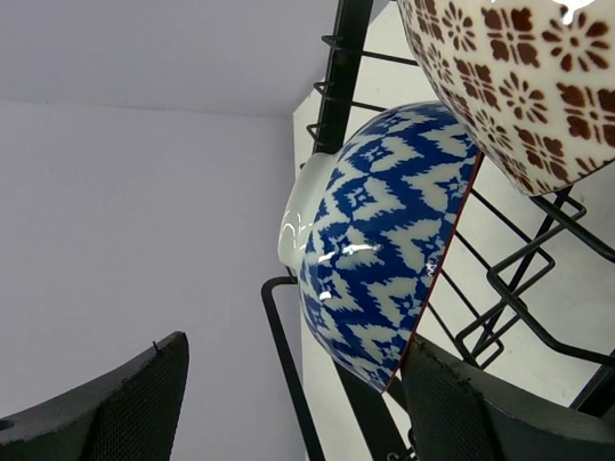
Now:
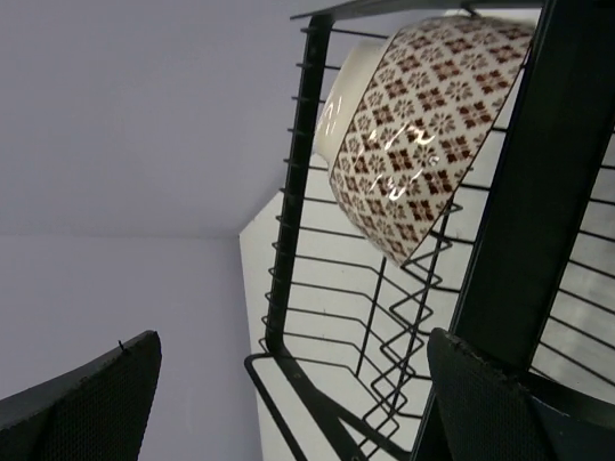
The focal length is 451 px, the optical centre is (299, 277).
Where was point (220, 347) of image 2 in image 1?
[265, 244]
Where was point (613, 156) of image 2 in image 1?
out of view
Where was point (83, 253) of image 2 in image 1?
[115, 129]
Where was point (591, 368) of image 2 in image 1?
out of view
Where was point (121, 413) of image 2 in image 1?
on the gripper
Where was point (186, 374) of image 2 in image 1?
[226, 271]
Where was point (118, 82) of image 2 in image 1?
out of view
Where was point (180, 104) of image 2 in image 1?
out of view
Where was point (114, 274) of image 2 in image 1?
[150, 154]
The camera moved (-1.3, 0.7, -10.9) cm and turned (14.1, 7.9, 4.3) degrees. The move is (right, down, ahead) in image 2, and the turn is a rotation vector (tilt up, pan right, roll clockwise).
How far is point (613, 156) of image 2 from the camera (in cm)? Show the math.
In image 1: out of view, so can't triangulate
Depth by eye ≈ 23.9 cm
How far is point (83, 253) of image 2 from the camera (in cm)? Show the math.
In image 1: (115, 129)
Lens distortion: small
Corrected for the turn = (115, 129) rotated by (-14.1, -7.9, -4.3) degrees = (41, 256)
Shift in x = 41 − 83 = -42 px
Pixels from centre = 41 − 299 = -258 px
Depth = (focal length × move right − pixels from centre × move ahead) ÷ shift = (451 × (-1.3) − (-258) × (-10.9)) ÷ (-42) = (-586.3 − 2812.2) ÷ (-42) = -3398.5 ÷ (-42) = 80.9 cm
